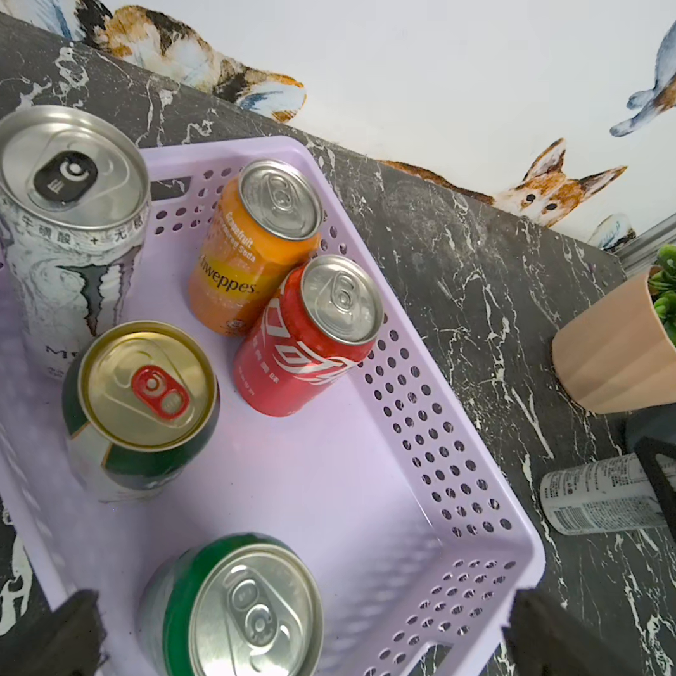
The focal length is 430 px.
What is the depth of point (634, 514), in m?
0.352
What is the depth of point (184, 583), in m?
0.166
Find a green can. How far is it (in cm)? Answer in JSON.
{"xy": [142, 389], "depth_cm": 17.6}
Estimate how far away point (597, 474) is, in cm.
37.5
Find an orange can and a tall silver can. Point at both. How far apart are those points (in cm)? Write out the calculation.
Orange can: at (264, 233), depth ≈ 23.9 cm
Tall silver can: at (70, 172), depth ≈ 16.2 cm
Difference across the image ≈ 6.5 cm
Depth difference = 23.9 - 16.2 = 7.7 cm
Straight-line distance = sqrt(difference across the image^2 + depth difference^2) = sqrt(6.5^2 + 7.7^2) = 10.1 cm
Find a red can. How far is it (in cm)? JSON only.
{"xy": [310, 339], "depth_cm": 23.4}
